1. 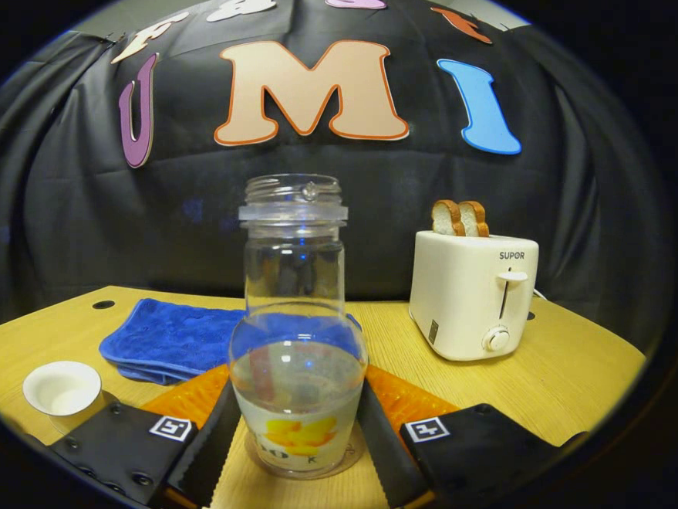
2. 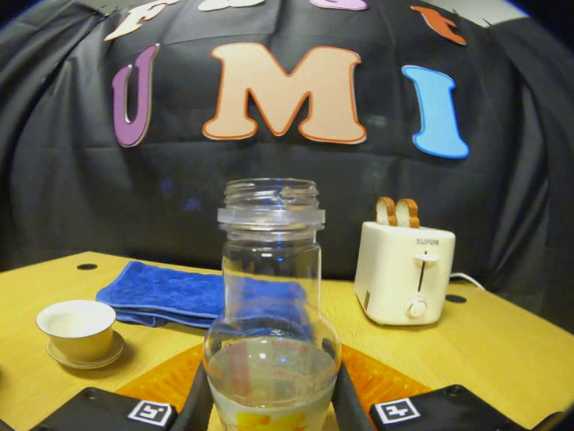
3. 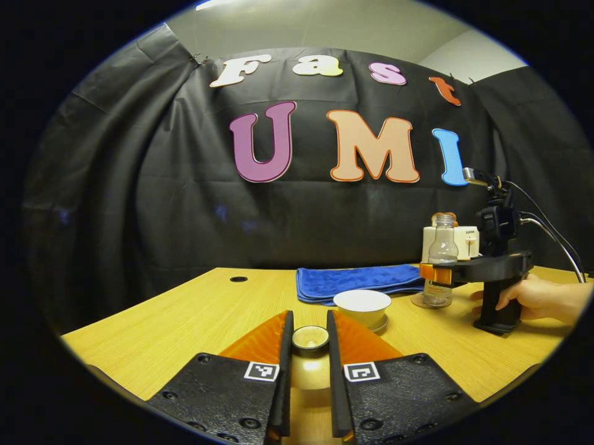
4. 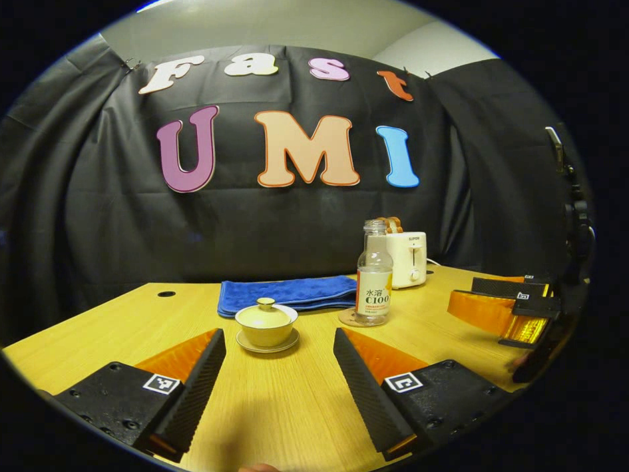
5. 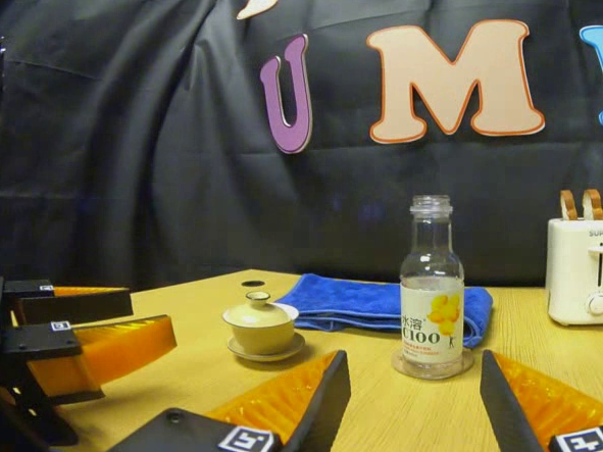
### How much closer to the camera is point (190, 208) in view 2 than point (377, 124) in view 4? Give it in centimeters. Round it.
14

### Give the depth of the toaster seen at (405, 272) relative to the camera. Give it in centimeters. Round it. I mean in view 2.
32

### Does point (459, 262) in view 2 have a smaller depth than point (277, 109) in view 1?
no

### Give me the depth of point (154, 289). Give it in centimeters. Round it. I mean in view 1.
48

